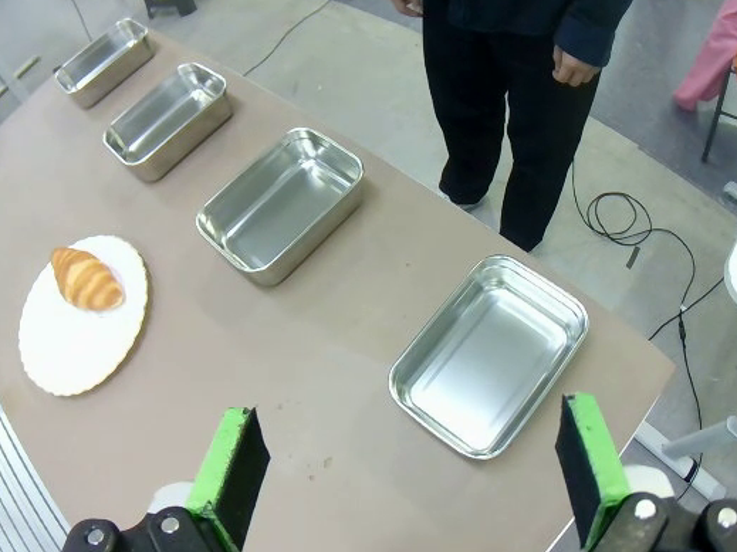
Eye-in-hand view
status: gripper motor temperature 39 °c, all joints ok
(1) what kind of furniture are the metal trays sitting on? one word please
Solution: table
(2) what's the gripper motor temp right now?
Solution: it's 39 °c
(3) What is the Euclidean distance between the bread at [88, 278] and pixel [519, 31] in centimeters? Use a full sentence.
Solution: Going straight from the bread at [88, 278] to pixel [519, 31] covers 75.0 centimetres.
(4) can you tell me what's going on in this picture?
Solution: a gripper with green-edged fingers is over a brownish table holding four metal trays and a croissant-like bread on a white plate, with a person in dark clothes standing on the far side.
(5) Could you figure out which of pixel [568, 6] and pixel [519, 442] is farther away? Use a full sentence.
Solution: Of pixel [568, 6] and pixel [519, 442], the one with the larger depth is pixel [568, 6].
(6) quick q: pixel [519, 31] farther from cam than the bread at [88, 278]? True or false?
Solution: true
(7) Is it pixel [422, 9] or the pan at [490, 356] that's closer to the camera? Use a full sentence.
Solution: Weighing pixel [422, 9] against the pan at [490, 356] for camera distance, the nearer is the pan at [490, 356].
